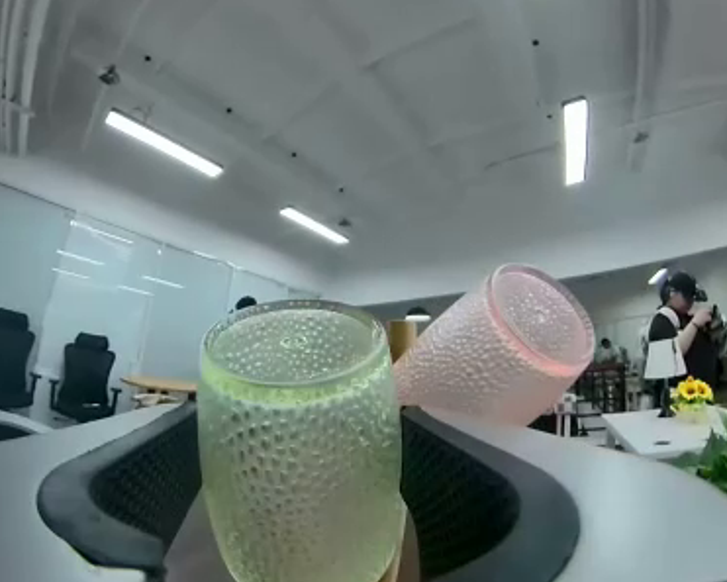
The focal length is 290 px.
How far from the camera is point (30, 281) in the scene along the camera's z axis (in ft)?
5.82

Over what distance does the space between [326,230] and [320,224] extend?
16.3 centimetres

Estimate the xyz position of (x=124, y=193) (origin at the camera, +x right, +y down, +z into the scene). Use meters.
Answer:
(-2.791, -1.131, 2.666)

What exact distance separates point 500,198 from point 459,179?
28.59 inches

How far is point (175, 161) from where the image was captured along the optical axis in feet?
10.51

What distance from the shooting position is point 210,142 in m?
3.00

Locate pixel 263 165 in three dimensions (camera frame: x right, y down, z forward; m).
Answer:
(-1.266, -1.631, 3.471)

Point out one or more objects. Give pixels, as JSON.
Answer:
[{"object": "dimpled green glass cup", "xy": [294, 453]}]

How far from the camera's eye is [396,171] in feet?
12.93

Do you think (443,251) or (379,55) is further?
(443,251)

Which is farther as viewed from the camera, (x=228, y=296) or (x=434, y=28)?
(x=228, y=296)

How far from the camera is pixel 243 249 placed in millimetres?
4136

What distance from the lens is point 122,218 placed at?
265.8 centimetres

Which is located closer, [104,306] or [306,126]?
[104,306]

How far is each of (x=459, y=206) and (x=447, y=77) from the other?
2266 millimetres

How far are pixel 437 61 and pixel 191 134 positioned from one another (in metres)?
2.85

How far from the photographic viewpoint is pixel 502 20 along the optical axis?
1853 millimetres

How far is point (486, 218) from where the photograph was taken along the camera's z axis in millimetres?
4310
